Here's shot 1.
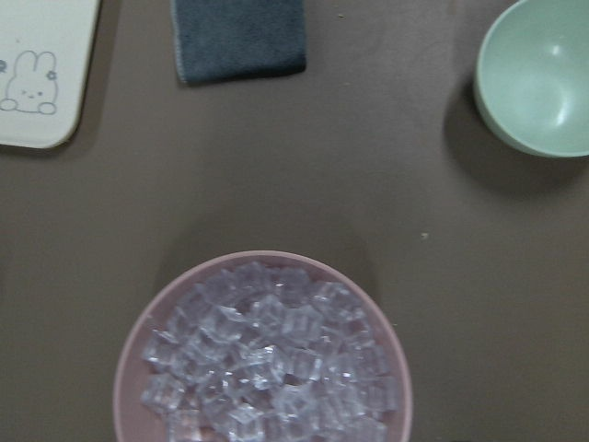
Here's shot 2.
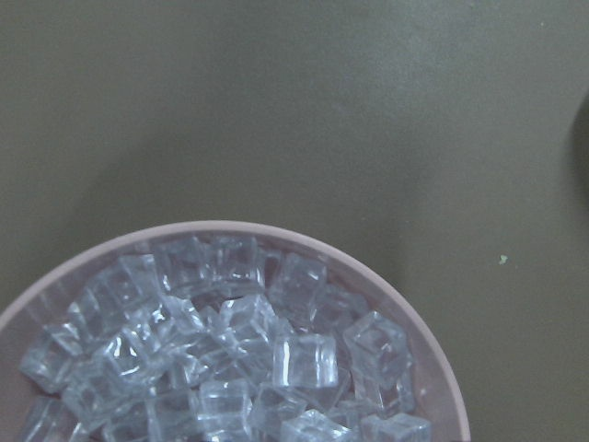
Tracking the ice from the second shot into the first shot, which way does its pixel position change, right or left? left
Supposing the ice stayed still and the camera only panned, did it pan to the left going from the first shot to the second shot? yes
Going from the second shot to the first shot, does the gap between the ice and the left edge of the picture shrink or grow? shrink
